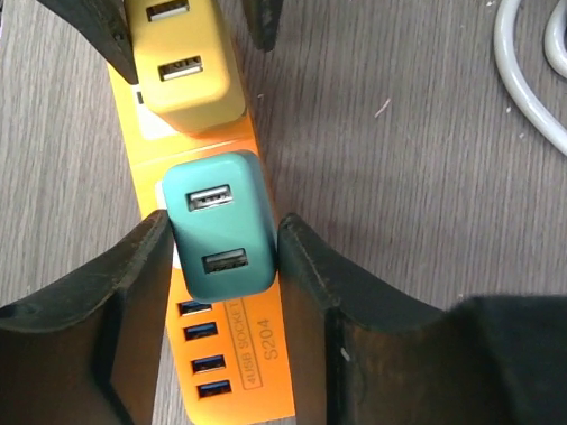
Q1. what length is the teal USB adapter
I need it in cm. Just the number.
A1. 3.9

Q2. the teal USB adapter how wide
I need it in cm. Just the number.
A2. 2.8

